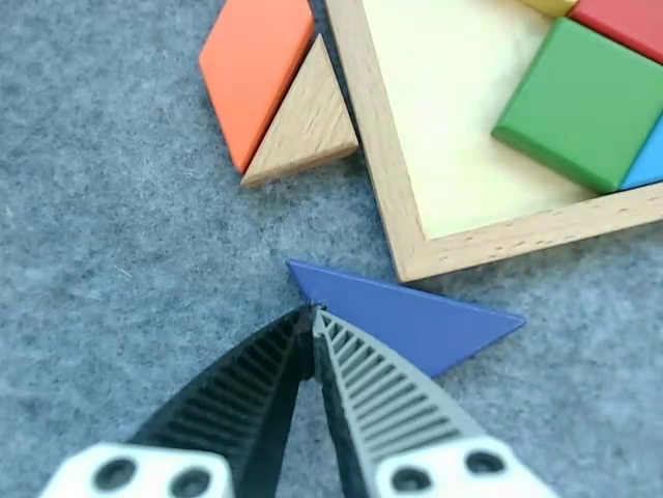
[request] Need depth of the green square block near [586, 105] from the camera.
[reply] 0.122 m or so.
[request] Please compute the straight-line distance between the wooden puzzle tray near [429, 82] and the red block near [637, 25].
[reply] Just about 0.055 m.
